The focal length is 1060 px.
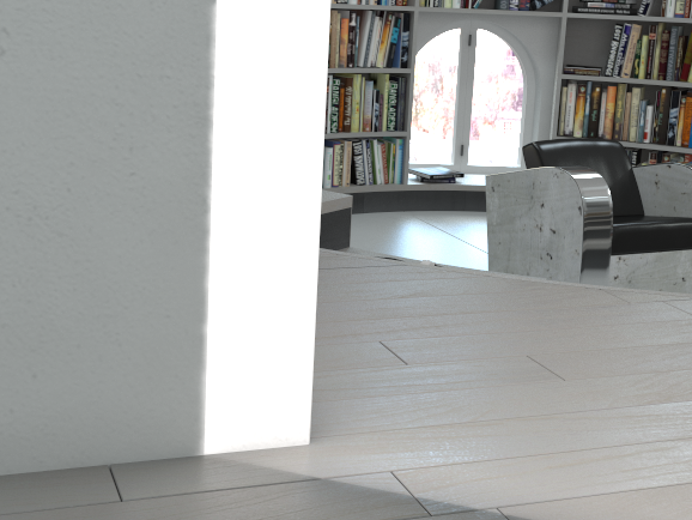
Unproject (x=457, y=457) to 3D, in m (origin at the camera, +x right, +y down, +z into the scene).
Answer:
(0.16, 0.28, 1.57)

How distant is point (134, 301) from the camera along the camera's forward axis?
1.43m

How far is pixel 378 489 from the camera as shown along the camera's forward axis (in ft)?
4.77

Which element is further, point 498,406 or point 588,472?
point 498,406

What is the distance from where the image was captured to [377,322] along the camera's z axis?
2.17 metres

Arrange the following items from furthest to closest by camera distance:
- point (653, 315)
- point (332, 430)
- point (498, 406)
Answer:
point (653, 315) → point (498, 406) → point (332, 430)

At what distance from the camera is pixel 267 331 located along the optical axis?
1.51 meters

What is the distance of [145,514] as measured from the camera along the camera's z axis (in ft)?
4.41

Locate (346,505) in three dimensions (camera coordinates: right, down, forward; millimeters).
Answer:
(0, 317, 1406)

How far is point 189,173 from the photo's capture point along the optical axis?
1411mm

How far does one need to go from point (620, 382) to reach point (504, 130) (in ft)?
107

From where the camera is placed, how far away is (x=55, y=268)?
1.38 m

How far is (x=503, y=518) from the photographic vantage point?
4.59 ft

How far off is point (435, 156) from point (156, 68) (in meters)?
32.6

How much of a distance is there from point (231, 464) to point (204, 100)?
0.51m

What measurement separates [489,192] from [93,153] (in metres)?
3.77

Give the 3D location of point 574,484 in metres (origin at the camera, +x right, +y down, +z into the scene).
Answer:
(0.31, 0.31, 1.51)

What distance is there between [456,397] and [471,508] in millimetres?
391

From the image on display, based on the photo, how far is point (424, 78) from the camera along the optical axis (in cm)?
3299

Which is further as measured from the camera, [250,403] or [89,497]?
[250,403]

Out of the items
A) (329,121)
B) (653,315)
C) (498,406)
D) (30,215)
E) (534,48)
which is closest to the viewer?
(30,215)

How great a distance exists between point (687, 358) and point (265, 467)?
0.95 meters

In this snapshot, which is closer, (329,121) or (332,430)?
(332,430)
